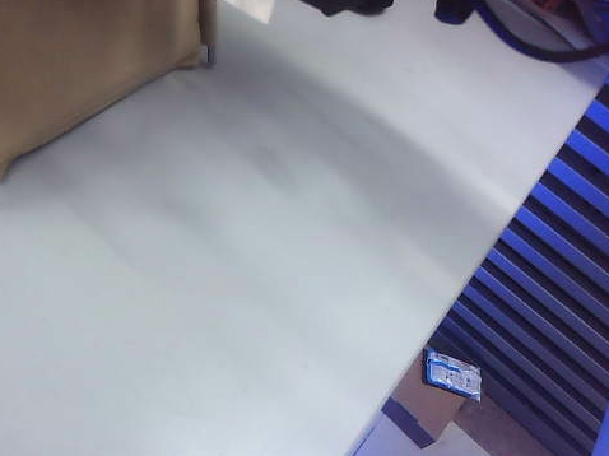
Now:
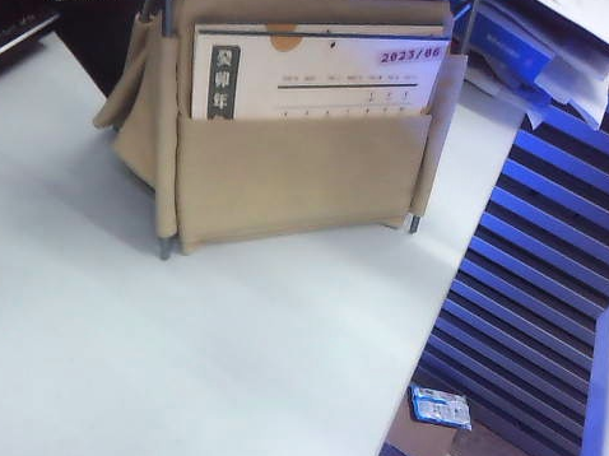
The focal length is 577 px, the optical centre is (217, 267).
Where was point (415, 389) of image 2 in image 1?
[431, 352]
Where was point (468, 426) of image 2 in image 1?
[477, 397]
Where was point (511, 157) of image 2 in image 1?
[576, 128]
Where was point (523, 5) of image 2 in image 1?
out of view
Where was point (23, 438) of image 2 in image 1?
[58, 300]
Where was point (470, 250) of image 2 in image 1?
[514, 221]
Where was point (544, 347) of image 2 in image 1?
[570, 329]
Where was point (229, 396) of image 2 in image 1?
[263, 297]
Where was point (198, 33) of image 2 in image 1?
out of view
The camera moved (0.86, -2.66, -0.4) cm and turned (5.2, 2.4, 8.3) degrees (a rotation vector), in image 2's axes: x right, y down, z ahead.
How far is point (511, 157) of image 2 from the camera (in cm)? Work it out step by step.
In image 1: (576, 128)
Lens distortion: small
Without the rotation = (576, 128) rotated by (-5.2, -2.4, -8.3) degrees = (518, 139)
Parallax in y = 139 - 157 = -18 px
Pixels from centre = 139 - 267 = -128 px
Depth = (focal length * move down - pixels from centre * move ahead) / parallax = (577 * (-2.66) - (-128) * (-0.4)) / (-18) = (-1534.82 - 51.2) / (-18) = -1586.02 / (-18) = 88.1 cm
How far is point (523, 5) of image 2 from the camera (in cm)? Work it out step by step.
In image 1: out of view, so can't triangulate
Estimated depth: about 50.1 cm
